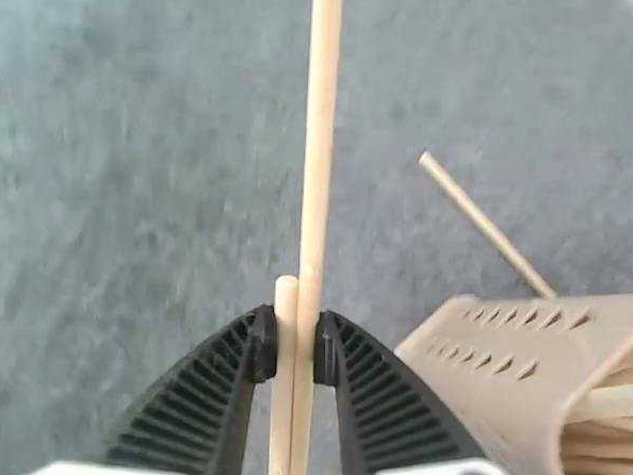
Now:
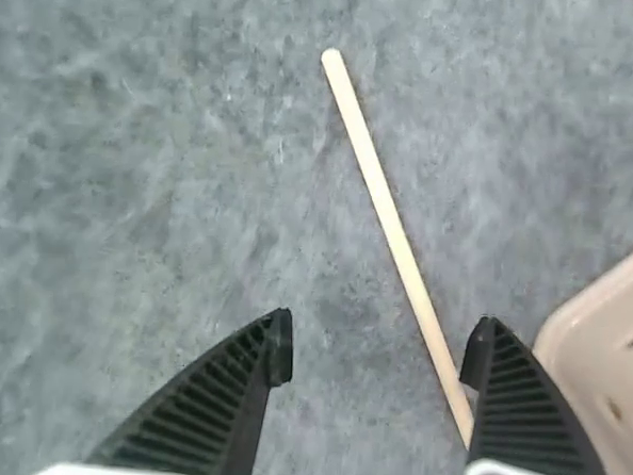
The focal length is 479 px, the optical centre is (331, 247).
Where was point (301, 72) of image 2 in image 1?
[257, 222]
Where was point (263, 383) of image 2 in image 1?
on the gripper
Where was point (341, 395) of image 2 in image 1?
hidden
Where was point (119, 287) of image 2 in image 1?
[160, 339]
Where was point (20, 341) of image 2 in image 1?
[104, 373]
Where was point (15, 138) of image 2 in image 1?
[108, 262]
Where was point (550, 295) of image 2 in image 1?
[400, 333]
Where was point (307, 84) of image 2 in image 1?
[261, 227]
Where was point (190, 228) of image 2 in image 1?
[199, 305]
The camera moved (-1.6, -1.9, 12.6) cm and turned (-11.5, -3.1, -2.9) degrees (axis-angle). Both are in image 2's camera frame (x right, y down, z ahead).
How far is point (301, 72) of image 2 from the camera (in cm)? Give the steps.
Match in image 1: (257, 222)
Lens distortion: small
With the camera's turn undone = (257, 222) rotated by (11.5, 3.1, 2.9) degrees = (285, 121)
Shift in y = 121 − 72 = 49 px
Pixels from centre = 121 − 247 = -126 px
Depth = (focal length × move down − pixels from centre × move ahead) ÷ shift = (479 × (-1.9) − (-126) × 12.6) ÷ 49 = (-910.1 − (-1587.6)) ÷ 49 = 677.5 ÷ 49 = 13.8 cm
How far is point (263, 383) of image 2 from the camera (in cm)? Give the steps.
Match in image 1: it moves with the camera, so can't triangulate
Depth by eye ≈ 11.2 cm
